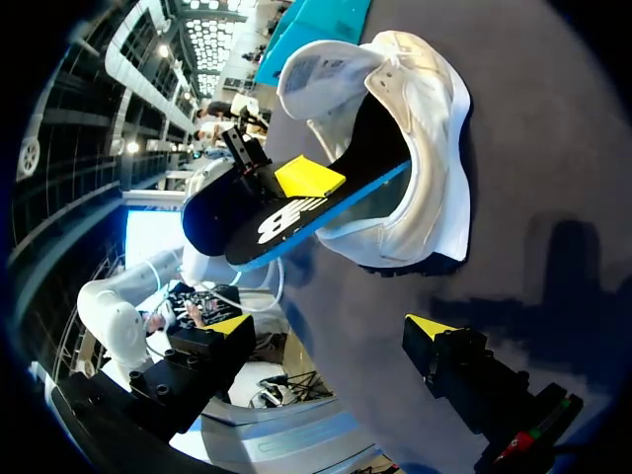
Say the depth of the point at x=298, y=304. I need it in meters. 0.44m
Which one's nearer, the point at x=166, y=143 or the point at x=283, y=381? the point at x=283, y=381
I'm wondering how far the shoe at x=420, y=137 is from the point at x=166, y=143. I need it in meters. 7.31m
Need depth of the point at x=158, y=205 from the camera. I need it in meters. 4.34m
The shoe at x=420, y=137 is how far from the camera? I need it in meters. 0.11m
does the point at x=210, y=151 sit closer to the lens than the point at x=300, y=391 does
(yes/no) no
